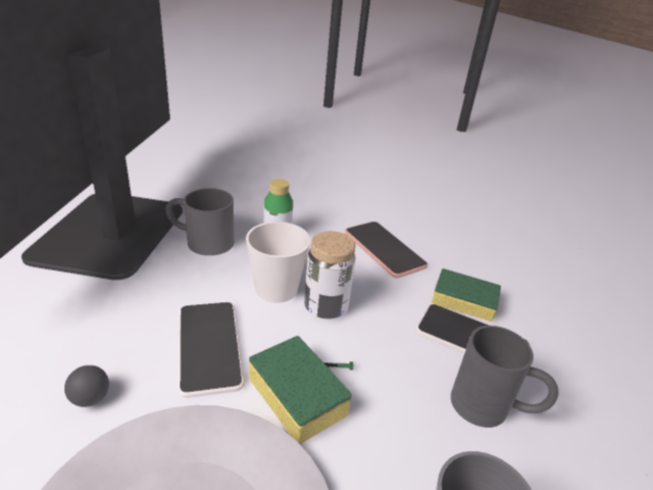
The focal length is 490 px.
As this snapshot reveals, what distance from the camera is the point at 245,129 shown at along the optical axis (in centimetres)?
120.1

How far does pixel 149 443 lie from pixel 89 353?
160 millimetres

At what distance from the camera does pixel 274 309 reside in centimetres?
66.7

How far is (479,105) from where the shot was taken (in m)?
1.537

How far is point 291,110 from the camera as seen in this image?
4.404ft

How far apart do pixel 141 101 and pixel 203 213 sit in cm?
24.9

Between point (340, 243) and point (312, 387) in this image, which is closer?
point (312, 387)

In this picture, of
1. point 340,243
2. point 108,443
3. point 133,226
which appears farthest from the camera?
point 133,226

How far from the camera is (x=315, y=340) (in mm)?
626

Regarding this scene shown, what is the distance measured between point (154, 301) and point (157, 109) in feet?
1.277

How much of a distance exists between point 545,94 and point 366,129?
32.71 inches

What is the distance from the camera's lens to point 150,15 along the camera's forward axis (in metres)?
0.796

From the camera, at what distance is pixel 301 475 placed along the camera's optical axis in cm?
45.9

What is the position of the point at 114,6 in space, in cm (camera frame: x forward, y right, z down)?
(69.1, -29.9, -33.7)

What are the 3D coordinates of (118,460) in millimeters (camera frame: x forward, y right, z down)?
(458, -195, 202)

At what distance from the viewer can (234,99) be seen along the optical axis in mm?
1378

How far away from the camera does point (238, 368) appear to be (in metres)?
0.567

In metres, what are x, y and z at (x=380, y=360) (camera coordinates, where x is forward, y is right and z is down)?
(0.606, 0.067, 0.144)

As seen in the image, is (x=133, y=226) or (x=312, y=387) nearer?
(x=312, y=387)

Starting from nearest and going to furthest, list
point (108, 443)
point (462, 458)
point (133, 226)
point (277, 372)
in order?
point (462, 458) → point (108, 443) → point (277, 372) → point (133, 226)

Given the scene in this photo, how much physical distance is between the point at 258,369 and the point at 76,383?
183 millimetres

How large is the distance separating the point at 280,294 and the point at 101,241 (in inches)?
11.79
